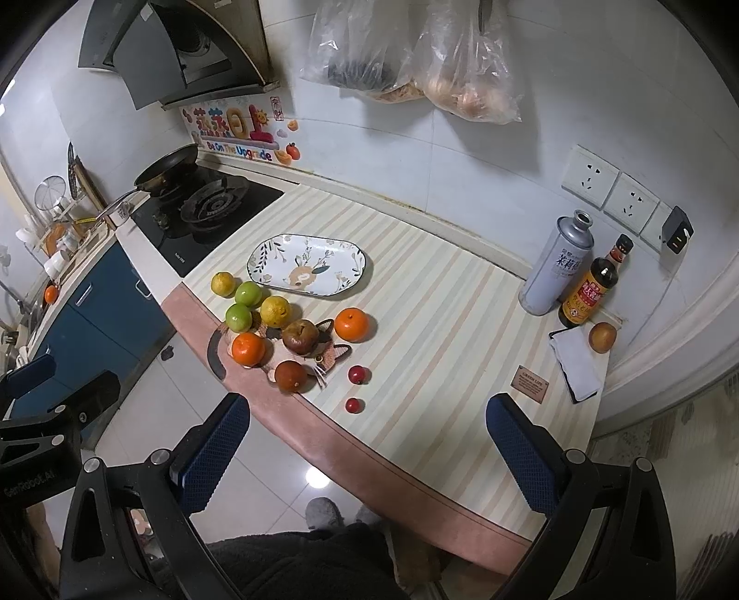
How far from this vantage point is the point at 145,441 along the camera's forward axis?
1112mm

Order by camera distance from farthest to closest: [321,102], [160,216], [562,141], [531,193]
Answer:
[160,216], [321,102], [531,193], [562,141]

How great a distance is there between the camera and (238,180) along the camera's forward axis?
2.651 feet

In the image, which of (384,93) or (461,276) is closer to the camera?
(384,93)

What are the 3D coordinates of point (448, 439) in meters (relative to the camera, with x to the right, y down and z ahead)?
(0.133, 0.206, 0.426)

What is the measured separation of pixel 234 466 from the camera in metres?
1.078

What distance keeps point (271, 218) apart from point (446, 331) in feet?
1.848

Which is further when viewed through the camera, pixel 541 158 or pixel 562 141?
pixel 541 158

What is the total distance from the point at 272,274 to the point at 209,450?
58.1cm

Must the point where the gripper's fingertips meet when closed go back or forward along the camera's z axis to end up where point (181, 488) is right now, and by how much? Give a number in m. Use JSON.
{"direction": "back", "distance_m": 0.069}

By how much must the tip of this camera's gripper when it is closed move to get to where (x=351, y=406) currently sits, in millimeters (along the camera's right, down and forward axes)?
(-28, 114, 321)

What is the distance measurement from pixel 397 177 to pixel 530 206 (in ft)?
1.023

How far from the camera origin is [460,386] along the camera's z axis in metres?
0.474

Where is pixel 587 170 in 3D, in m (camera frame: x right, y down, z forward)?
(0.369, -0.242, 0.327)

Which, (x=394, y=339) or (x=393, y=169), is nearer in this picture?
(x=394, y=339)

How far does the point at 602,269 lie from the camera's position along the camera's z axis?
385 millimetres

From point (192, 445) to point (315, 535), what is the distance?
3.334 ft

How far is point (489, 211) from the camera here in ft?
1.753

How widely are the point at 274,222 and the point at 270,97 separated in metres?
0.383

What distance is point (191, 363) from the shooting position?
1.375 meters

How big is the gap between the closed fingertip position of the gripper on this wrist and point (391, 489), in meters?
0.354

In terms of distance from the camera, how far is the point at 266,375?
50.3 cm

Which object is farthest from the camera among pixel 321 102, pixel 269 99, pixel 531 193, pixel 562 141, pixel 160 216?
pixel 160 216

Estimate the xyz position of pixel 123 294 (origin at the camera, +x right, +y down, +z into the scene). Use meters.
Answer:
(-1.205, -0.097, 1.020)

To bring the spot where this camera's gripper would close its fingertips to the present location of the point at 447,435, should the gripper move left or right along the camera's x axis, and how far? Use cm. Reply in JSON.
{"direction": "right", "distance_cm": 13.0}

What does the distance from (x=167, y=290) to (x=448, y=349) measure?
713 mm

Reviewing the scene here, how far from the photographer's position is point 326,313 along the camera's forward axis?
22.35 inches
